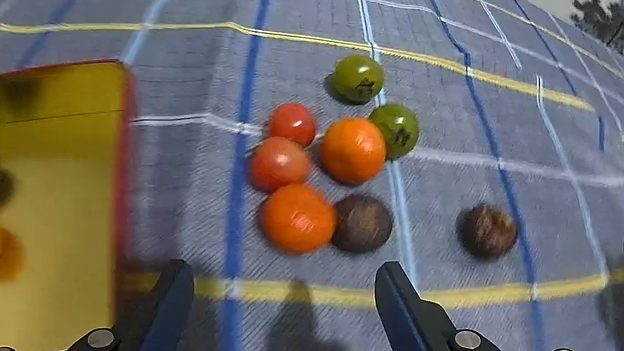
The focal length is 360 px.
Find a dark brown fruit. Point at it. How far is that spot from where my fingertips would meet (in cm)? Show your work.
Where the fingertips would meet: pixel (281, 266), depth: about 13.1 cm
Dark brown fruit: pixel (364, 221), depth: about 19.4 cm
Forward = object depth - fingertip depth = 19.4 - 13.1 = 6.3 cm
Right of the fingertips: about 4.5 cm
Down from the fingertips: about -0.8 cm
Straight-line distance = sqrt(forward^2 + right^2 + down^2) = sqrt(6.3^2 + 4.5^2 + (-0.8)^2) = 7.8 cm
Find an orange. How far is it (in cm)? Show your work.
Location: (351, 143)
Edges: (352, 117), (352, 184)
Size in the image = 184 - 117 = 67 px
Real size: about 4.0 cm
Depth = focal length * real size / size in the image = 360 * 4.0 / 67 = 21.5 cm
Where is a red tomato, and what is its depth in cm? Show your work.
Location: (279, 162)
Edges: (249, 171), (305, 154)
Size in the image = sqrt((305 - 249)^2 + (171 - 154)^2) = 59 px
Real size: about 3.3 cm
Depth = focal length * real size / size in the image = 360 * 3.3 / 59 = 20.1 cm
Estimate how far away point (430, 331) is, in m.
0.08
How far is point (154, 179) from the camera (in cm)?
21.1
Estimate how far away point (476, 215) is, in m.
0.21
